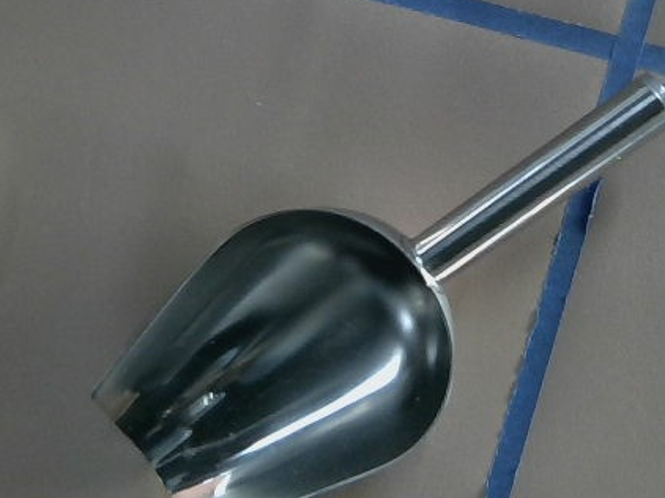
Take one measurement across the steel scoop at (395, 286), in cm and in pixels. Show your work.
Actual size ≈ 23.5 cm
Endpoints: (153, 465), (663, 89)
Apparent size = √((663 − 153)² + (465 − 89)²) = 634 px
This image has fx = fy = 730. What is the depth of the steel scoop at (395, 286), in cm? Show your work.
Depth = focal length × actual size ÷ apparent size = 730 × 23.5 ÷ 634 = 27.1 cm
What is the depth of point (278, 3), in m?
0.291
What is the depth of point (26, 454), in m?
0.305
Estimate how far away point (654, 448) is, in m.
0.284
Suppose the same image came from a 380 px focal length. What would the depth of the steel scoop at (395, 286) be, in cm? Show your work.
Depth = focal length × actual size ÷ apparent size = 380 × 23.5 ÷ 634 = 14.1 cm
